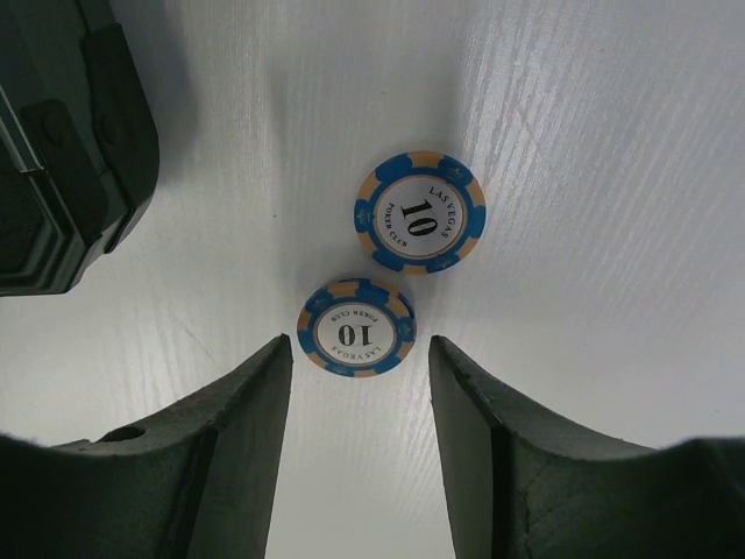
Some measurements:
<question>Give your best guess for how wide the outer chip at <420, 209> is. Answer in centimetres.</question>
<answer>roughly 3.9 cm</answer>
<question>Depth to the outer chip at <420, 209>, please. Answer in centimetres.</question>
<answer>roughly 13.8 cm</answer>
